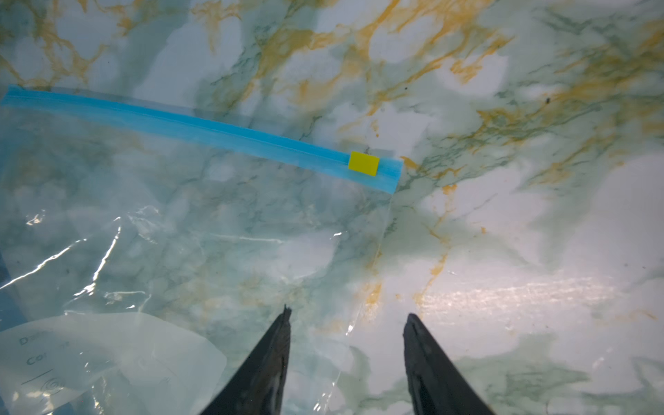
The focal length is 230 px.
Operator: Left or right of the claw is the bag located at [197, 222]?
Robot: Left.
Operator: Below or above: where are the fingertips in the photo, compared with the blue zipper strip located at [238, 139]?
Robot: Below.
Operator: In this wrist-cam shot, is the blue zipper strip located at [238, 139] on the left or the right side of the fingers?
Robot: Left.
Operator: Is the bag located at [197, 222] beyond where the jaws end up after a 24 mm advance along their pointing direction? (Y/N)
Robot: Y.
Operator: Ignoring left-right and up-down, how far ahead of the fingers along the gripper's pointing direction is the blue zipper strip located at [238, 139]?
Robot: About 6.6 cm.
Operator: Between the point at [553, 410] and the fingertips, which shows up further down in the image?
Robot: The point at [553, 410].
